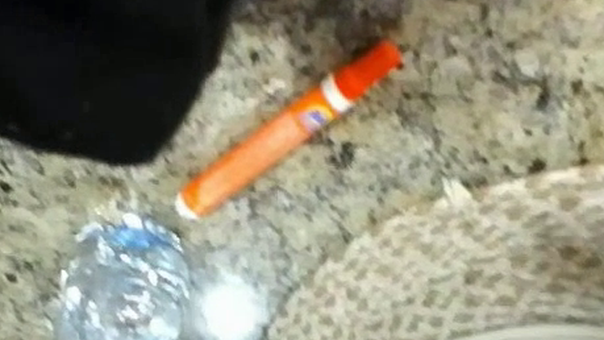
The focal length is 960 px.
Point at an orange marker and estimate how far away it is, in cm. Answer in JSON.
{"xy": [273, 142], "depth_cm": 44.5}
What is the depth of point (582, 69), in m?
0.423
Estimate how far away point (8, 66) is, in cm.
16.6
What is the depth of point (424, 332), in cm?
53.6
